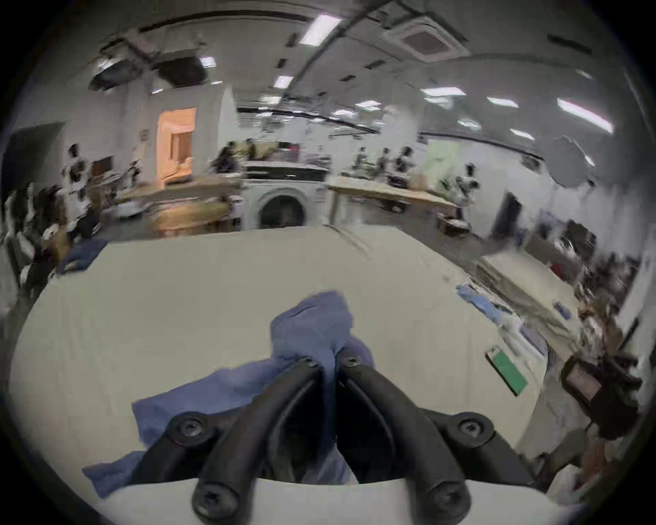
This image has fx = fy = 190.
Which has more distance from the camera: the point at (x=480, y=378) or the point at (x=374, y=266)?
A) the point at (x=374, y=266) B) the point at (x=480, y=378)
A) the point at (x=374, y=266)

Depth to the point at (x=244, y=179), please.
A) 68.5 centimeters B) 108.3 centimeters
B) 108.3 centimeters

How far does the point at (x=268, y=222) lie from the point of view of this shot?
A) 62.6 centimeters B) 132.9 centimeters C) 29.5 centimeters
B) 132.9 centimeters

